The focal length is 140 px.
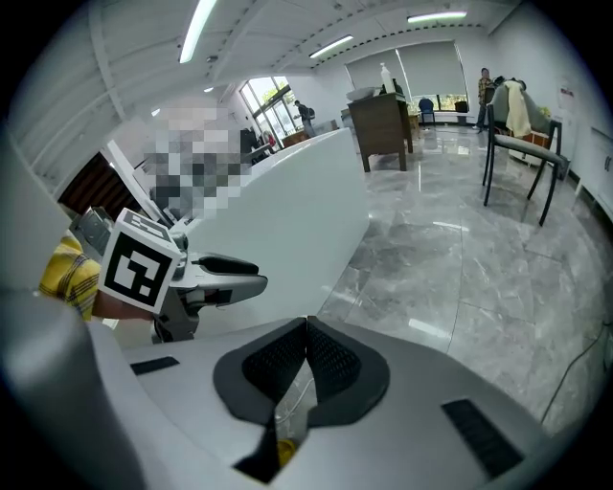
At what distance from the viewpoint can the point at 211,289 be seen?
136mm

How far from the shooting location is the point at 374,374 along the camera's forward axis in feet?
0.150

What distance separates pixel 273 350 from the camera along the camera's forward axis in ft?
0.242

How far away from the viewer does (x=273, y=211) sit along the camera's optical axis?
0.346 m

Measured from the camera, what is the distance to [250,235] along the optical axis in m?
0.314

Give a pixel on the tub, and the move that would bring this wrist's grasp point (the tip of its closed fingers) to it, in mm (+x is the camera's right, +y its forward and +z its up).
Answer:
(297, 211), offset (-21, 300, 153)

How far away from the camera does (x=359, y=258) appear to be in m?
0.719

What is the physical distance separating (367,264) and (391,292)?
0.182 m

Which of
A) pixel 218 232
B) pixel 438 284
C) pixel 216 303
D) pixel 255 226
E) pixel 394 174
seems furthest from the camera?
pixel 394 174

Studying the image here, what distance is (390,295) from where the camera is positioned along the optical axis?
0.528 m

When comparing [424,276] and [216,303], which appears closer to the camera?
[216,303]

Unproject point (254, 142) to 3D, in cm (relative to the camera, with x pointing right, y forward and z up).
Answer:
(-130.4, 302.1, 257.6)

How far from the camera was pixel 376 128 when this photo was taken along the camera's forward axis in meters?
1.052

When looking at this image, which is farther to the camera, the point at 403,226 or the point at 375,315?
the point at 403,226

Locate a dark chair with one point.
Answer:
[517, 144]

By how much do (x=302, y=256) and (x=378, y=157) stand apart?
79.82 inches

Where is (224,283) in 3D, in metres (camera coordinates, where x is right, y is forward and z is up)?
(-0.092, 0.147, -0.042)

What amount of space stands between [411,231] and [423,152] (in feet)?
5.266

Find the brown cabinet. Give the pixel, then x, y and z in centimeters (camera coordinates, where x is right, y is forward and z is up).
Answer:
(383, 124), at (68.8, 98.8, 109.2)

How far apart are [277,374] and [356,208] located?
2.387 feet
